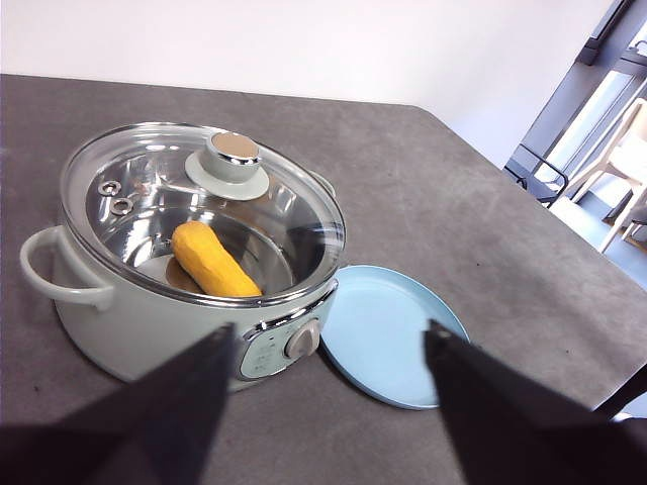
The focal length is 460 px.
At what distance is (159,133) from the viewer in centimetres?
44.2

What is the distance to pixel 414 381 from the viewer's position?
1.647 feet

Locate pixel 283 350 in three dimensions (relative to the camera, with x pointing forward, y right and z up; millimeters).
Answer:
(380, -39, -89)

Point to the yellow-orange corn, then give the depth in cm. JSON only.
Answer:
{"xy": [213, 262], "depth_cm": 41.1}

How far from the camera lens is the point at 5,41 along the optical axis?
26.33 inches

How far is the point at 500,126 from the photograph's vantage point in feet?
5.234

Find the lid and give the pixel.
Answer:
[203,201]

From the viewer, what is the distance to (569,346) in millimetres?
663

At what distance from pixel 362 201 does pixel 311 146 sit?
0.545 feet

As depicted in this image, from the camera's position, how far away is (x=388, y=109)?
1.169 m

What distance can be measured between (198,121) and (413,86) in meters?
0.658

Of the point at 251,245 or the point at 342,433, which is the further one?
the point at 251,245

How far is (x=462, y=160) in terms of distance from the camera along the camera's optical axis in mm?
1066

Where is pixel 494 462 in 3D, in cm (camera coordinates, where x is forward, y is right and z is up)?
(9.2, 3.3, -4.4)

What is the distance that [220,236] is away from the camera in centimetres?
48.8

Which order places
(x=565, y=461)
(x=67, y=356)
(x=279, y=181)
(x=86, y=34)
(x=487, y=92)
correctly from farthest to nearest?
(x=487, y=92) > (x=86, y=34) > (x=279, y=181) > (x=67, y=356) > (x=565, y=461)

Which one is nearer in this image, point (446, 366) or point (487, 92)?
point (446, 366)

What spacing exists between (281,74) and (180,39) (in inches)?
8.97

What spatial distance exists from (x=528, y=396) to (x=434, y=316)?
1.685 feet
